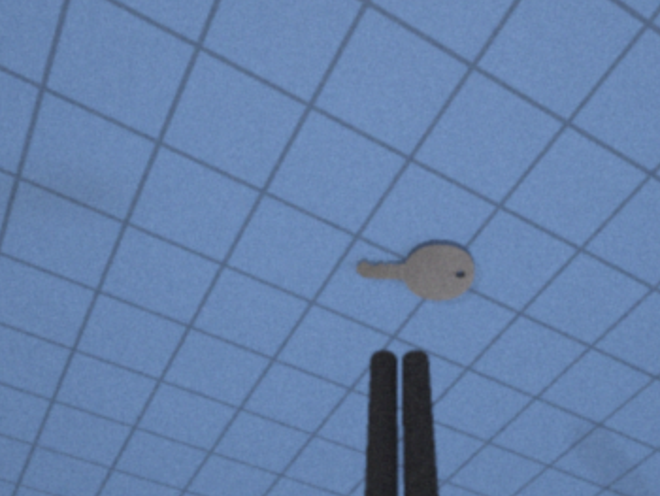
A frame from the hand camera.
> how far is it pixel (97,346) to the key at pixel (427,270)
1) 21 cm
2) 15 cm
2)
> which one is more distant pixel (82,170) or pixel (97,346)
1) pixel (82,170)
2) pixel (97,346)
2)
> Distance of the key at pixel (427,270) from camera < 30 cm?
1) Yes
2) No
1)
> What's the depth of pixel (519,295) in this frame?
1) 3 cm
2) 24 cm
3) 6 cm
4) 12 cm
2)
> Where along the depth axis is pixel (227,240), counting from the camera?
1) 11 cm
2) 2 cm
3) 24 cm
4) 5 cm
3)
